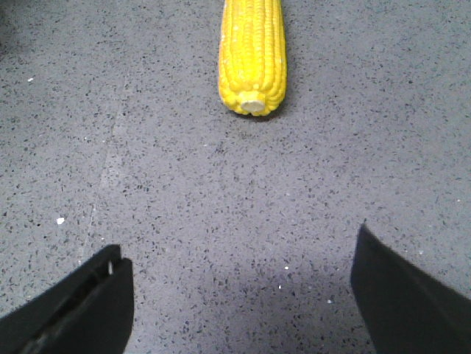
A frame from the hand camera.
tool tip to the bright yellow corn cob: 18.5cm
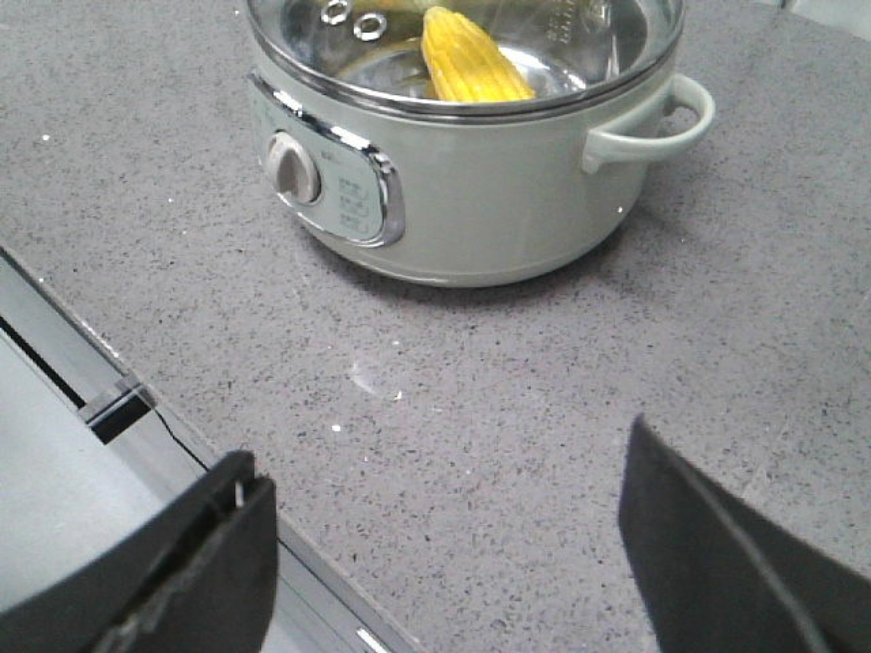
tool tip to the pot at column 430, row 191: 23.3cm
